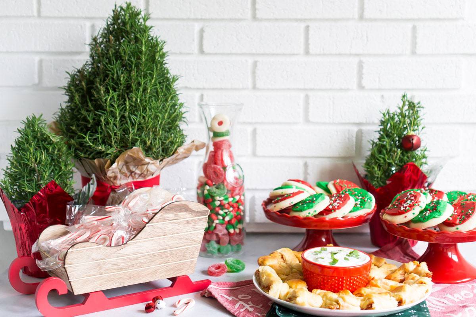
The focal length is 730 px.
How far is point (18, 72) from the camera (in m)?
1.398
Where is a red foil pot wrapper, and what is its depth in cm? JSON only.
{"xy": [387, 195], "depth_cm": 134.2}
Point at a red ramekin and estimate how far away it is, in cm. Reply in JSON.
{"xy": [335, 274], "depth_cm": 104.8}
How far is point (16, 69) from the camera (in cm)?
139.7
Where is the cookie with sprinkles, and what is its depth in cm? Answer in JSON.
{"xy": [405, 207], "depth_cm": 116.8}
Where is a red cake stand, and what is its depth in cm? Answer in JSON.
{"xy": [315, 226], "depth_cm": 122.3}
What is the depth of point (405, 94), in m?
1.390
